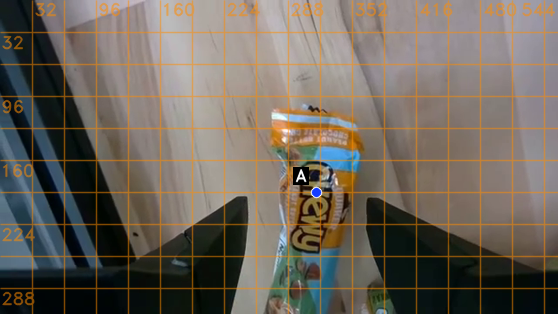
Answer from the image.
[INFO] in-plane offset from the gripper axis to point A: 0.3cm right, then 0.8cm up
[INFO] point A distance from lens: 10.5cm
